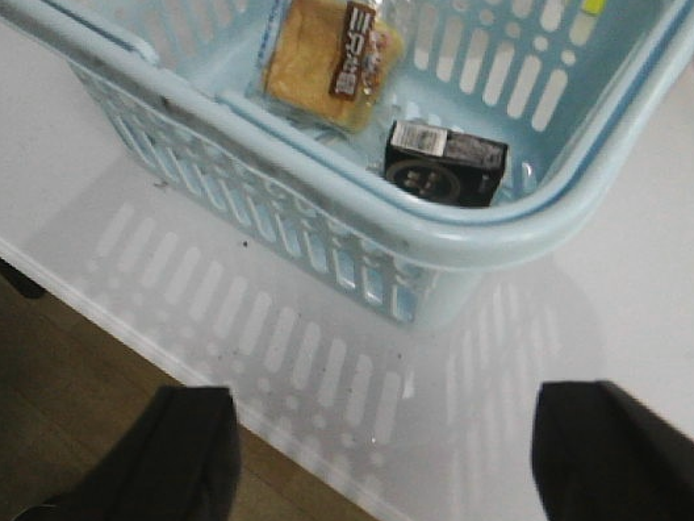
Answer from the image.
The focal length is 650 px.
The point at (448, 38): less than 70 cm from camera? Yes.
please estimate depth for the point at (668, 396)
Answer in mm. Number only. 382
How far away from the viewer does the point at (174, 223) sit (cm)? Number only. 43.4
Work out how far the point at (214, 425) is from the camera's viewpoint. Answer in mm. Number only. 100
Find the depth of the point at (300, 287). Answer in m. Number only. 0.414
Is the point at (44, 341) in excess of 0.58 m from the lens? Yes.
